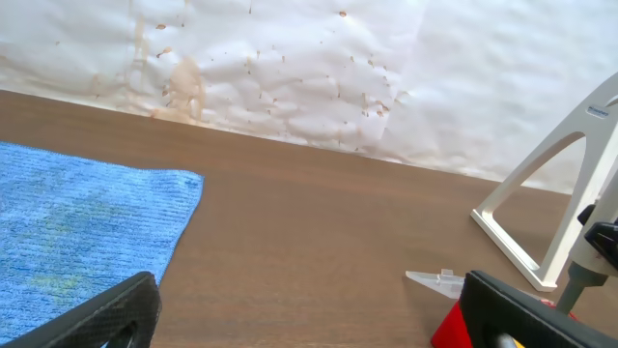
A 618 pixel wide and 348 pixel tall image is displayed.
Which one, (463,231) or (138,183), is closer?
(138,183)

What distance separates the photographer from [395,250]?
1.350 feet

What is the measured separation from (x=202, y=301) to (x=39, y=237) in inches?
6.49

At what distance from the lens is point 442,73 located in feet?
1.98

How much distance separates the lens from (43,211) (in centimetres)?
31.7

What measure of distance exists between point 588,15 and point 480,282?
2.582ft

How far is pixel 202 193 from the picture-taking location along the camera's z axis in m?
0.41

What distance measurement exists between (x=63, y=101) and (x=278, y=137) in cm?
37.9

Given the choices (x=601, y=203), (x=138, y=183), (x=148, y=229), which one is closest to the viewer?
(x=601, y=203)

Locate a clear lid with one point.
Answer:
[439, 280]

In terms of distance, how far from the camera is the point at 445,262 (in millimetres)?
415

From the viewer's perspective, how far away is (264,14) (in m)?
0.52

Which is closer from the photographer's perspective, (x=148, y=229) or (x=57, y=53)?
(x=148, y=229)

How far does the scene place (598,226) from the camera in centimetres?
21.3

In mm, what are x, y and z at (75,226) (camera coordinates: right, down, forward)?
(-226, 51, 310)

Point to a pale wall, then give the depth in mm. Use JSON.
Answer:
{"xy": [289, 58], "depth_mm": 556}

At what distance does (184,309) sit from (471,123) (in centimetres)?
64.6

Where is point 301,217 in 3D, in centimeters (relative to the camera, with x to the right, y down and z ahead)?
(-0.1, 5.7, 42.2)

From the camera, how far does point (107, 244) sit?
300mm
